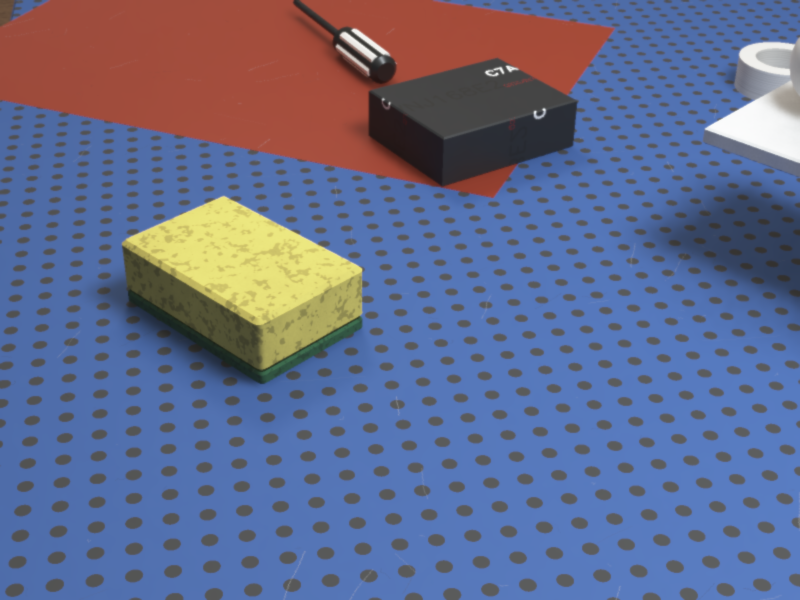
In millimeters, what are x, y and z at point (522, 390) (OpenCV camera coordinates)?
(49, 36, 500)

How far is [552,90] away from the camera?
67.7 centimetres

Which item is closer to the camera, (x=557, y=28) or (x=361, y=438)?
(x=361, y=438)

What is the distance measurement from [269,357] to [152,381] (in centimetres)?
4.9

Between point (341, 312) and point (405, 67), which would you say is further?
point (405, 67)

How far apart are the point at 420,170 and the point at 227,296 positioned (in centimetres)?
18.8

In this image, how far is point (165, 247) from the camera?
0.528 m

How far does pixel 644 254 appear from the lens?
0.589m

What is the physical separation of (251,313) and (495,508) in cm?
12.2

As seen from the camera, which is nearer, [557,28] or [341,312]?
[341,312]

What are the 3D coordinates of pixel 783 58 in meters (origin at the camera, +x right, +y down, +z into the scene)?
(0.232, -0.146, 0.759)

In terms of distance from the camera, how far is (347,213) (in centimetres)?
61.8

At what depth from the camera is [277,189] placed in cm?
63.8

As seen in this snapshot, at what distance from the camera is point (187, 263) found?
518mm

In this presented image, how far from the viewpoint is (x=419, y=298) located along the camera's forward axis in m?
0.555

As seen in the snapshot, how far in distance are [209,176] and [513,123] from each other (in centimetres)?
15.9

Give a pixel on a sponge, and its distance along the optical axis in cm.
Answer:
(244, 287), 50.3 cm

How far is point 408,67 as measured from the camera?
0.772 meters
